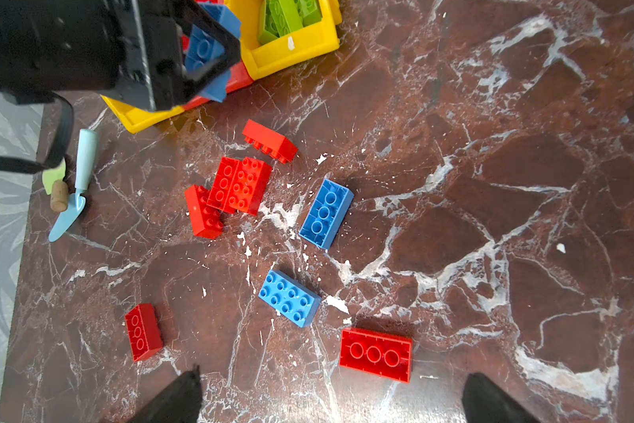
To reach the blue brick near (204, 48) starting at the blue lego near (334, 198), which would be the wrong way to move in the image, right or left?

right

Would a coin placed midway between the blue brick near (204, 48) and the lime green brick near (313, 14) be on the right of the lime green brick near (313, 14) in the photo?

no

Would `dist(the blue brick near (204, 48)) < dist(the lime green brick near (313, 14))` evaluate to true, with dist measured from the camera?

yes

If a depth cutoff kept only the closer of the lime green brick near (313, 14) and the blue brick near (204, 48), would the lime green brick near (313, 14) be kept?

no

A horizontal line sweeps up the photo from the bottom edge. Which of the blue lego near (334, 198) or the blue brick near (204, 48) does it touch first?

the blue lego

